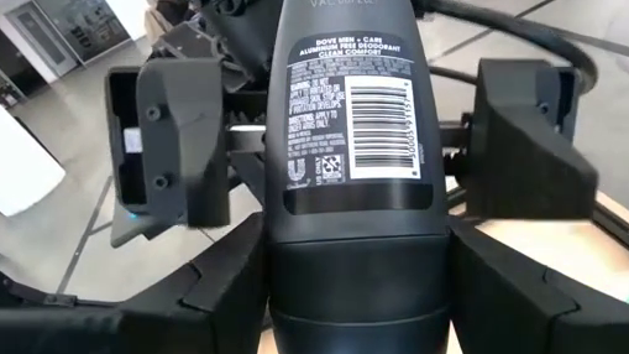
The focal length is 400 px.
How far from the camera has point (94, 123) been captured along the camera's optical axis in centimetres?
479.4

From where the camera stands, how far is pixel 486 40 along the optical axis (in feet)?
9.057

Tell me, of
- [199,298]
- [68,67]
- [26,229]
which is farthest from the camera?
[68,67]

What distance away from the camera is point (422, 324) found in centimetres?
8.3

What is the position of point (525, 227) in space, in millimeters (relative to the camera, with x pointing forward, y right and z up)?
(567, 300, -71)

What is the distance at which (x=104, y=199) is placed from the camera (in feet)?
10.631

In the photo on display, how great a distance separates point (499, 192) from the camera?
12.3cm

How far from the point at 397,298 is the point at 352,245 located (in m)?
0.014

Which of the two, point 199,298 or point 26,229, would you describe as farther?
point 26,229

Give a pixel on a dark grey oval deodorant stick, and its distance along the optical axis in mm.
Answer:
(351, 124), 85 mm

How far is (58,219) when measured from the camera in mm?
3311

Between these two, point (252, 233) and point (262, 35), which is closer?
point (252, 233)

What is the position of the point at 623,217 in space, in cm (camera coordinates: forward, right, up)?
(50.0, 38.9, -5.1)

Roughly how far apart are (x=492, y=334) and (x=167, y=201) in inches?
4.39

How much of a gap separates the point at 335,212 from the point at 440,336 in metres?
0.037

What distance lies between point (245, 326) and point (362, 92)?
0.176 ft

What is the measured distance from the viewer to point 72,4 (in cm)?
497.4

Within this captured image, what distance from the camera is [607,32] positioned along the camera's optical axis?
224.6 cm
